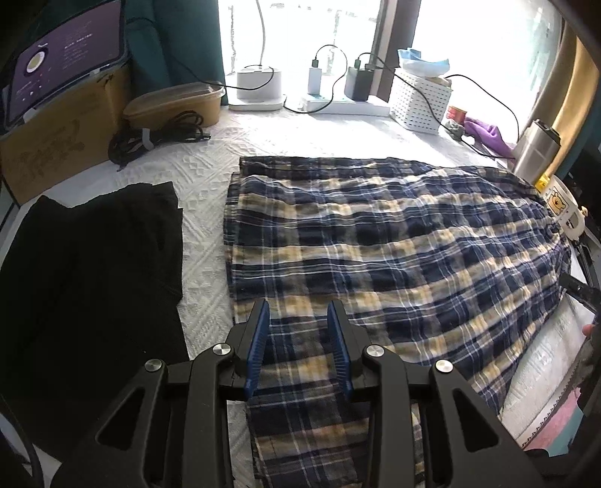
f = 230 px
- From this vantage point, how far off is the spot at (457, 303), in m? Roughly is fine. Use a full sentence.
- The spot at (457, 303) lies at roughly 0.15 m from the camera.
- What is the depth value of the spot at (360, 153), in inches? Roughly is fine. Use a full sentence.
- Looking through the camera, the spot at (360, 153) is about 11 in away.
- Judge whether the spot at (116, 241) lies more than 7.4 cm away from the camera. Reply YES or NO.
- YES
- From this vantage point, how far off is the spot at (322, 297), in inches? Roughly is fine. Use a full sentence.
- Measured from the camera, the spot at (322, 297) is 6 in away.
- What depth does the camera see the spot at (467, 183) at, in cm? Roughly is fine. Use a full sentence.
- The distance from the camera to the spot at (467, 183) is 22 cm.
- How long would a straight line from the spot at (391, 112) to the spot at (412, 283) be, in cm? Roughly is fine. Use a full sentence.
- The segment joining the spot at (391, 112) and the spot at (412, 283) has a length of 41 cm.
